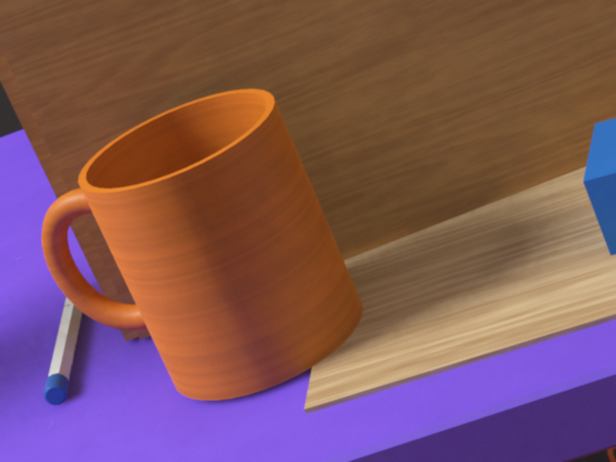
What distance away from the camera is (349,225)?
78.9cm

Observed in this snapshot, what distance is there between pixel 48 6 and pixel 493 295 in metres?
0.20

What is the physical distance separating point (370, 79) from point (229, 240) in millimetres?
107

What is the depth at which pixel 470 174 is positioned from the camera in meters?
0.78

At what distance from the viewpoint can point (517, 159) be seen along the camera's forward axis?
782mm

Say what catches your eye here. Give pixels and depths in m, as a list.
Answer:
- mug (212, 246): 0.696 m

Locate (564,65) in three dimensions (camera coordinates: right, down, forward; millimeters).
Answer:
(98, -63, 769)

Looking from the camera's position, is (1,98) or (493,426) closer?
(493,426)

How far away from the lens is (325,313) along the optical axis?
2.359 ft

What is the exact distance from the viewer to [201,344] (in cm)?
71.3

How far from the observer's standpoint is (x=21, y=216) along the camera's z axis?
1010 mm

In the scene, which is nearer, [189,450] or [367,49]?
[189,450]

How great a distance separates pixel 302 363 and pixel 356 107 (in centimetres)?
11.1

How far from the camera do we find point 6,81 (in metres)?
0.76

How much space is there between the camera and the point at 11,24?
75.3 cm

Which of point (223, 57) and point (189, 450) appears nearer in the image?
point (189, 450)

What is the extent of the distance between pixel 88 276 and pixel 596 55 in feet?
0.85

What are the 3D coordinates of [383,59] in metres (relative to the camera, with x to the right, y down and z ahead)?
(0.028, -0.065, 0.765)
